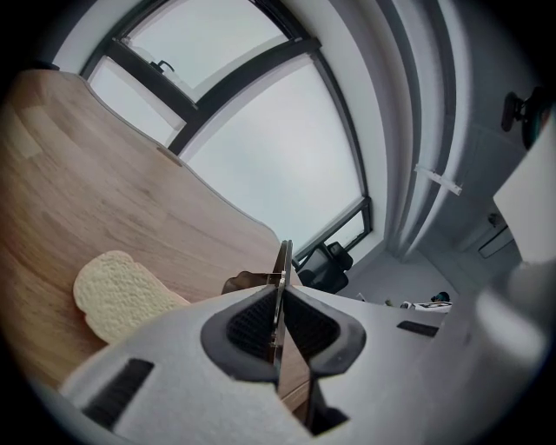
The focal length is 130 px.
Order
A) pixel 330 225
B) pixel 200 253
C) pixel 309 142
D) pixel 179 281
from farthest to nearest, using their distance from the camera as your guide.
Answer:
pixel 330 225
pixel 309 142
pixel 200 253
pixel 179 281

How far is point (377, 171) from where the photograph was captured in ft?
3.437

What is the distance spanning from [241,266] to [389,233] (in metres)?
2.715

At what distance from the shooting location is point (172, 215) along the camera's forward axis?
0.248 meters

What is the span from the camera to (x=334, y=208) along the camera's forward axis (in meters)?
1.545

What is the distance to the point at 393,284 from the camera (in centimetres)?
212.4

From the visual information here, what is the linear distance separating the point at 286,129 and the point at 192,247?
954mm

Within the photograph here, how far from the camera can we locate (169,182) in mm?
304

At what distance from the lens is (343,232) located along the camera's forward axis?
189.5cm

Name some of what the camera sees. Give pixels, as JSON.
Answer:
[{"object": "bread", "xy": [122, 295]}, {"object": "blade", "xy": [281, 279]}]

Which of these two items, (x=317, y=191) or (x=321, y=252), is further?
(x=321, y=252)

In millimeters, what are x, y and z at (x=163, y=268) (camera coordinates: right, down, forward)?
(-182, 74, 162)

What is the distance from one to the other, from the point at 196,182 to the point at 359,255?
2.562 meters

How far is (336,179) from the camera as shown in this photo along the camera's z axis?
4.193 ft

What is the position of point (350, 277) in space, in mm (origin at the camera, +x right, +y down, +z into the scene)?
(1610, 1252, 2582)

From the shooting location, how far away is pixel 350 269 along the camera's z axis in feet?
7.160

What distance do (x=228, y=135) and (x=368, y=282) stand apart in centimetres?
341.7

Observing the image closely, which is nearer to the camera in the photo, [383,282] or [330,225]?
[330,225]
